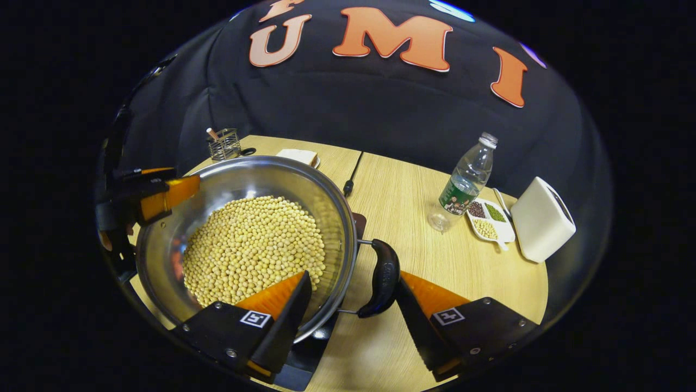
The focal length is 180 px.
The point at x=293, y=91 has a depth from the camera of 52 cm.
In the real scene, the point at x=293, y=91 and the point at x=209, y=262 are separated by 68 cm, point to point.
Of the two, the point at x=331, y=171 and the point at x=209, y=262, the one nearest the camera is the point at x=209, y=262.
